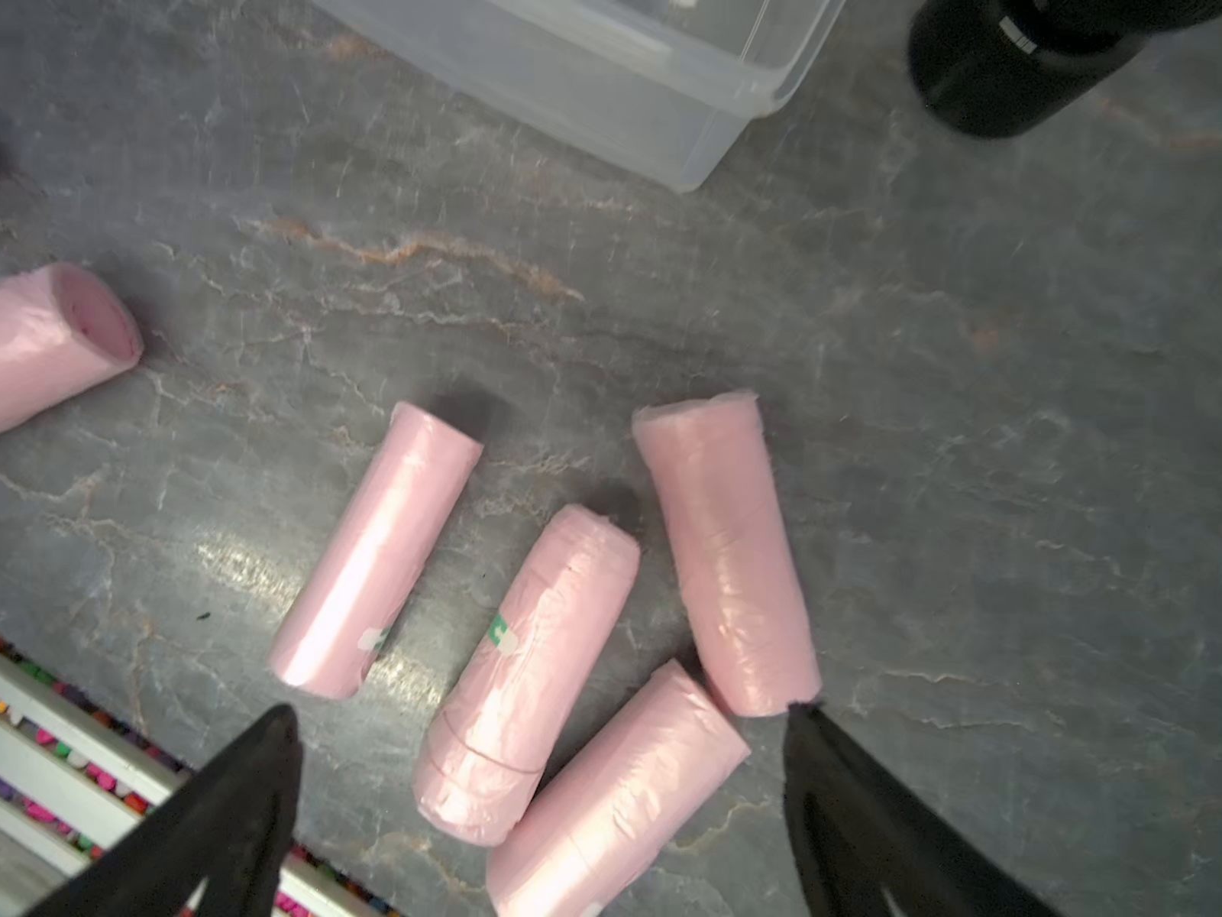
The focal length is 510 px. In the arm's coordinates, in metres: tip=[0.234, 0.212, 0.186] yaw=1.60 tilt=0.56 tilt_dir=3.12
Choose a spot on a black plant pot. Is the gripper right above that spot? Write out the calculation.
Black plant pot: at (1013, 63)
Spot straight below the gripper: (529, 600)
Offset right in the picture: about 0.226 m
Offset up in the picture: about 0.234 m
Picture right, in the arm's axes = (cos(yaw), sin(yaw)) = (cos(1.60), sin(1.60)) = (-0.029, 1.000)
Picture up, in the arm's axes = (-sin(yaw), cos(yaw)) = (-1.000, -0.029)
Move = offset right * picture right + offset up * picture up = 0.226 * (-0.029, 1.000) + 0.234 * (-1.000, -0.029) = (-0.241, 0.219) m
Target = tip + move = (0.234, 0.212) + (-0.241, 0.219) = (-0.007, 0.431) m
Distance to move = sqrt((-0.241)^2 + 0.219^2) = 0.326 m
Lined up (within 0.02 m)? 0.326 >= 0.02, so no
